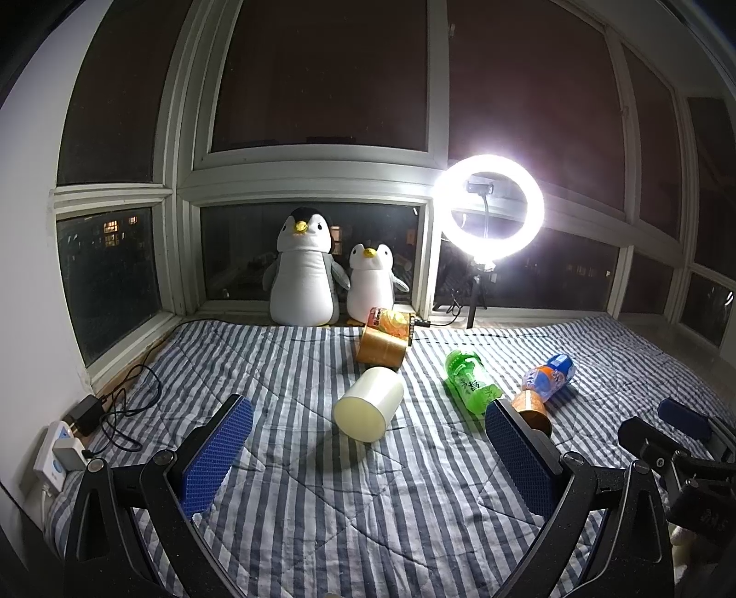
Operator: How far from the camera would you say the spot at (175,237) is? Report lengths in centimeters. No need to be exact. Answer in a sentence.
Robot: The distance between the lens and the spot at (175,237) is 64 cm.
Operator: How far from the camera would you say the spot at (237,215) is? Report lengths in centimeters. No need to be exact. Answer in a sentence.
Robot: The distance between the lens and the spot at (237,215) is 71 cm.
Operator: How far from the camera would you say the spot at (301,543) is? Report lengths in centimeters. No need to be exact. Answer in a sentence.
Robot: The distance between the lens and the spot at (301,543) is 21 cm.
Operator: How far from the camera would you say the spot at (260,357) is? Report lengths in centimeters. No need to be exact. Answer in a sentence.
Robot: The distance between the lens and the spot at (260,357) is 53 cm.
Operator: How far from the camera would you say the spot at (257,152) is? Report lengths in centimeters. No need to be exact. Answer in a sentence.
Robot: The distance between the lens and the spot at (257,152) is 60 cm.
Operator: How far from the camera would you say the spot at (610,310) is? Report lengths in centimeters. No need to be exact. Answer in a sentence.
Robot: The distance between the lens and the spot at (610,310) is 90 cm.
